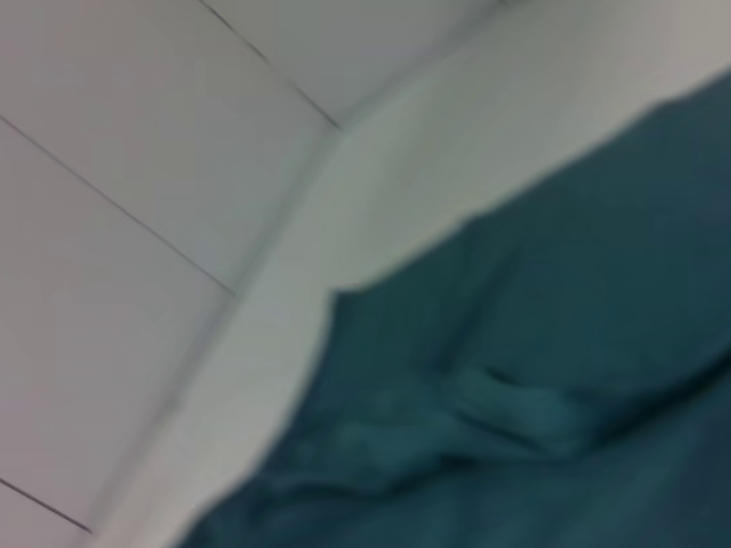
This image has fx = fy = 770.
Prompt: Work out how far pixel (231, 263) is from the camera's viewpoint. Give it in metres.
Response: It's about 1.204 metres away.

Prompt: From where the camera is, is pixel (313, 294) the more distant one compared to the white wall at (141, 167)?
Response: No

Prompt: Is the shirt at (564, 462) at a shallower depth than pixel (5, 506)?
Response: Yes

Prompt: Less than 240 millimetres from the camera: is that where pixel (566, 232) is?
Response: No

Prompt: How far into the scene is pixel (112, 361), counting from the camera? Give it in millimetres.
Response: 1047 millimetres.

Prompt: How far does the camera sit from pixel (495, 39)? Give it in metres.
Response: About 1.069 metres.

